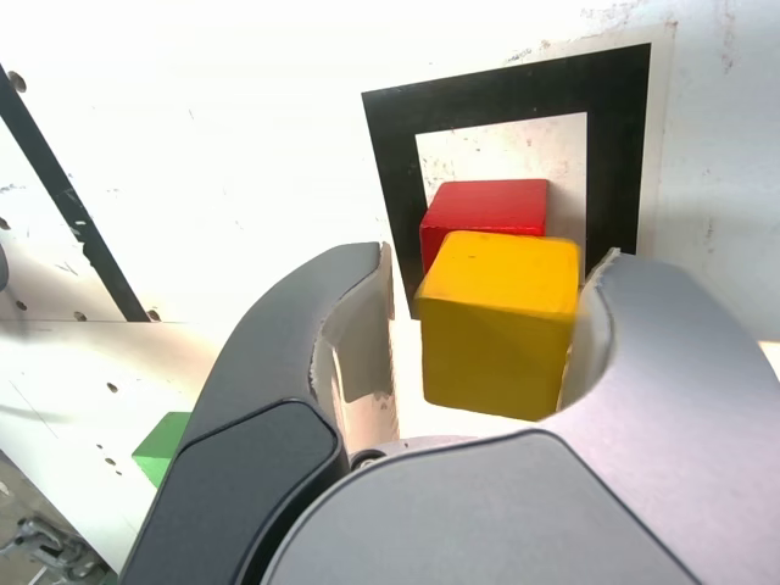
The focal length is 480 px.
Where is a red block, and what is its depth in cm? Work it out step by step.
Position in the image: (472, 206)
Edge pixels: (421, 227), (544, 223)
Apparent span = sqrt((544 - 421)**2 + (227 - 223)**2) = 123 px
Actual span ~ 4.0 cm
Distance from the camera = focal length * actual span / apparent span = 480 * 4.0 / 123 = 15.6 cm
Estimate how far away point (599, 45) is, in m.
0.149
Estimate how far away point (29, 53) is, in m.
0.211
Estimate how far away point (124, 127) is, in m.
0.218
